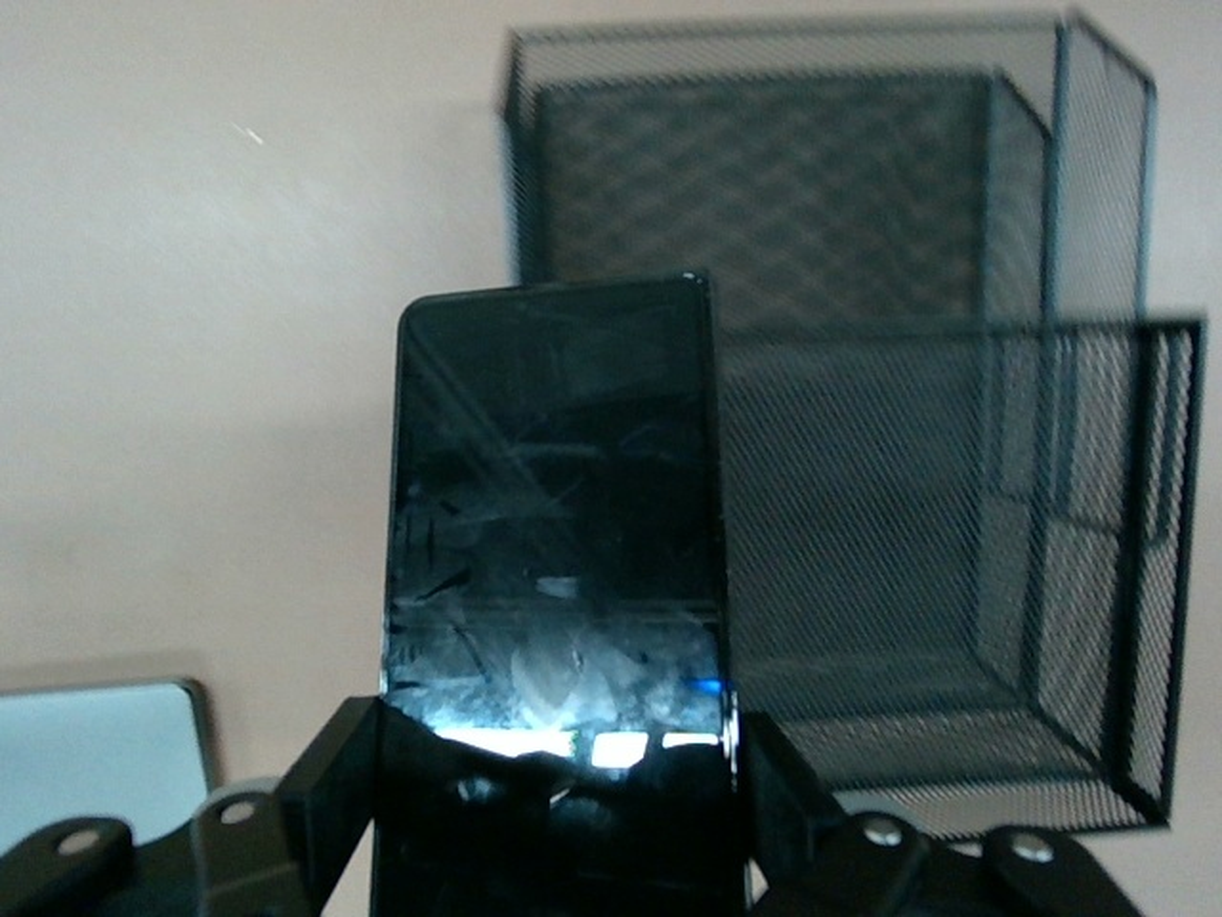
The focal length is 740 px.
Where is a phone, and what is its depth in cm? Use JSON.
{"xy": [558, 553], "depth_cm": 14.7}
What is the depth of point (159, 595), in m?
0.42
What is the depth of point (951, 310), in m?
0.41
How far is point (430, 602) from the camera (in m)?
0.15
